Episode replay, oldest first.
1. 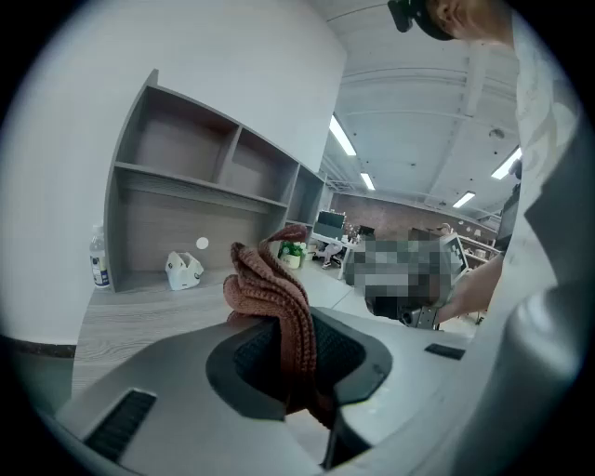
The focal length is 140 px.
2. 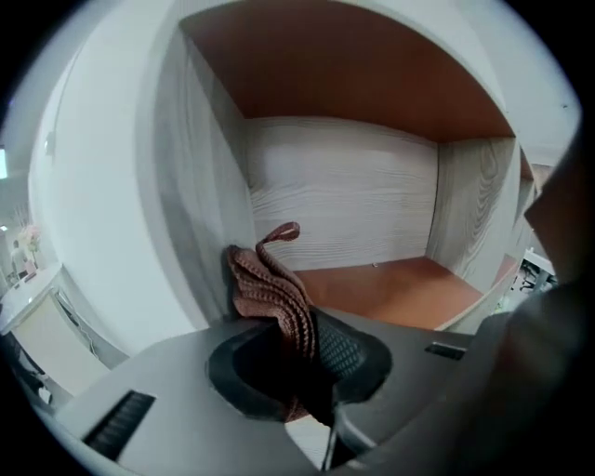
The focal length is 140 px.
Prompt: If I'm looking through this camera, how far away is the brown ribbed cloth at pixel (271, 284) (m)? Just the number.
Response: 0.091

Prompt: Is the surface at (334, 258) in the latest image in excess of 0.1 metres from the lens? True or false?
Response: true

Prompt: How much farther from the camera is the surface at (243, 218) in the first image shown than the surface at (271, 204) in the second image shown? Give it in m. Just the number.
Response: 0.456

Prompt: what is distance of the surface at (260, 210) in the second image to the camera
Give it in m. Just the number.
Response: 0.176

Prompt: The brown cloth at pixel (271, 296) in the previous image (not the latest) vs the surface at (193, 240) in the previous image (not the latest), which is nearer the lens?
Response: brown cloth at pixel (271, 296) in the previous image (not the latest)

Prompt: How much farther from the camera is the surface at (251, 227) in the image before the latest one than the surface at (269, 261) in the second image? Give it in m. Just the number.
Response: 0.583

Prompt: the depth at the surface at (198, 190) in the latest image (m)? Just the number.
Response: 0.072

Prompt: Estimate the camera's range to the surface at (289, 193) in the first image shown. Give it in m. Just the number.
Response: 0.634

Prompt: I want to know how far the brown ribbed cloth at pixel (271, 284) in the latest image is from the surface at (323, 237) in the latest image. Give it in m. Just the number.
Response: 0.121

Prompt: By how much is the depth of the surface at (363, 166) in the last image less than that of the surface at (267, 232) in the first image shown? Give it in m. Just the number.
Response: 0.554

